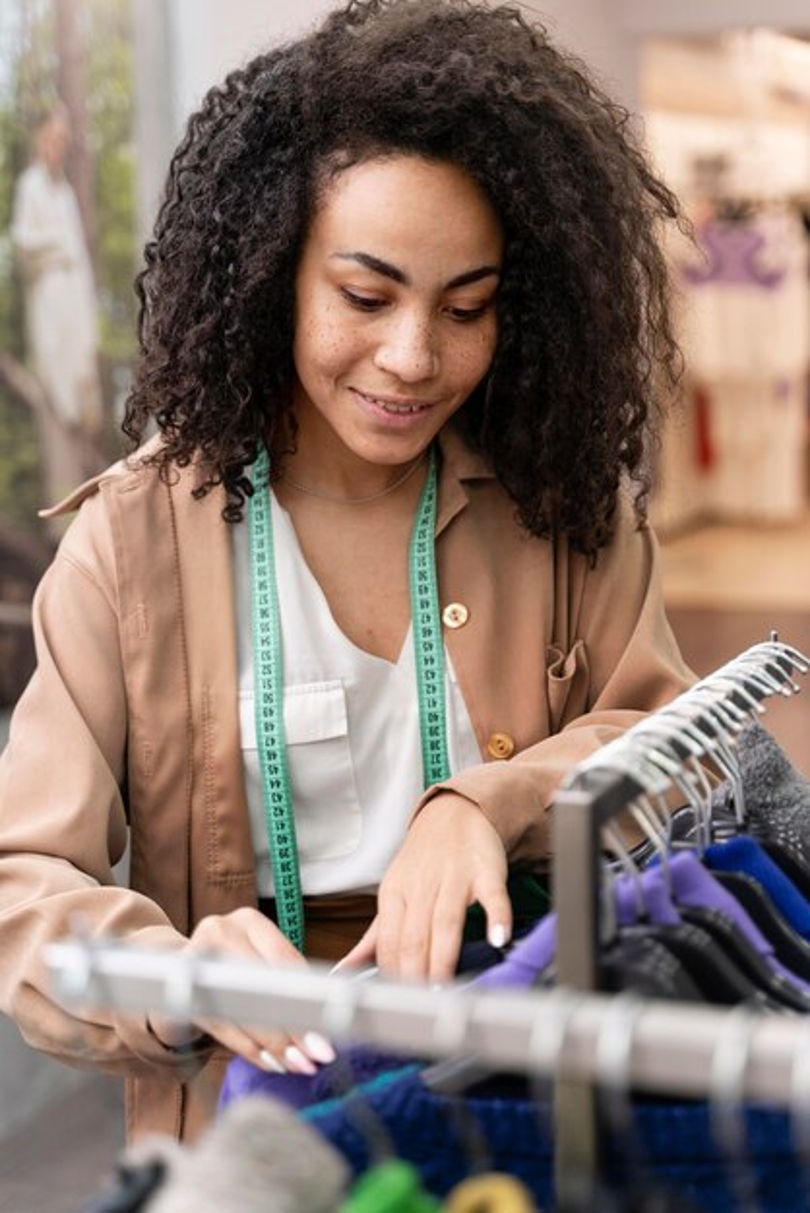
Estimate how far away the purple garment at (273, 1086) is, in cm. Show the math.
Opposite edges: (222, 1082), (313, 1083)
True span ≈ 4.7 cm
Span in the image = √((313 - 222)² + (1083 - 1082)²) = 91 px
Focal length ≈ 2700 px
Distance from the camera = focal length × true span / span in the image = 2700 × 4.7 / 91 = 139.5 cm
